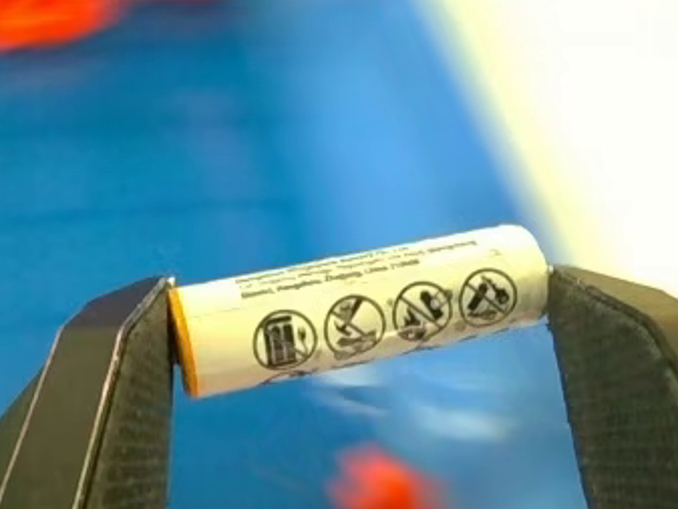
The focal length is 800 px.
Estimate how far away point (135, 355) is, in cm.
8.0
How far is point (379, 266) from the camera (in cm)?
10.1
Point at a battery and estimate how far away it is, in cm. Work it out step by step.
Location: (330, 314)
Edge pixels: (178, 344), (548, 273)
Span in pixels = √((548 − 178)² + (344 − 273)²) = 377 px
True span ≈ 4.8 cm
Distance = focal length × true span ÷ span in pixels = 800 × 4.8 ÷ 377 = 10.2 cm
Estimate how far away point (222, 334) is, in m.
0.10
